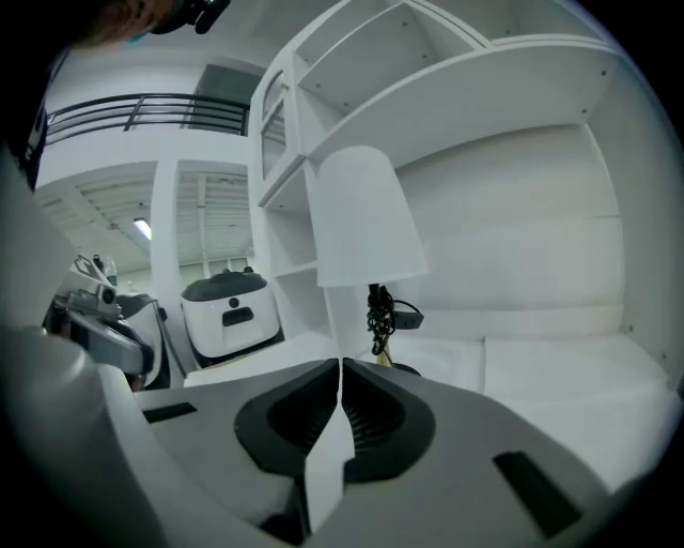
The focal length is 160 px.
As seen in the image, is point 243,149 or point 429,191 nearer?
point 429,191

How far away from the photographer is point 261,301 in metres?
0.865

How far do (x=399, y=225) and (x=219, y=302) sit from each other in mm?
885

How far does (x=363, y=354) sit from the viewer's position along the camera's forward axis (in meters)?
0.396

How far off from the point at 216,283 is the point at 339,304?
742 mm

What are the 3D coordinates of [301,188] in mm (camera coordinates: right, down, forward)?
(-124, -257, 443)

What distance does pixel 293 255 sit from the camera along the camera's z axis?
1.930 feet

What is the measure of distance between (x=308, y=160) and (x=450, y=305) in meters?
0.513

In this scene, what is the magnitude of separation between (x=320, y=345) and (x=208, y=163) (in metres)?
2.262

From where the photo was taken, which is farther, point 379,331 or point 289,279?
point 289,279

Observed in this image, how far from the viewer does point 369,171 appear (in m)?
0.171

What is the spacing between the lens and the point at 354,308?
400 millimetres

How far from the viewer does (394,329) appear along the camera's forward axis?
0.729 ft

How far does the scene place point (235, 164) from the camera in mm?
1514

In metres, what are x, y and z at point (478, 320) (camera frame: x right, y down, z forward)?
(0.337, 0.114, 0.327)

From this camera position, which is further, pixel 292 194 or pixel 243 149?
pixel 243 149

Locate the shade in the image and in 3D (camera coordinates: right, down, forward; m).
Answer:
[362,219], at (0.021, -0.060, 0.170)

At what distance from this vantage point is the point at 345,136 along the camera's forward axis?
0.907 feet
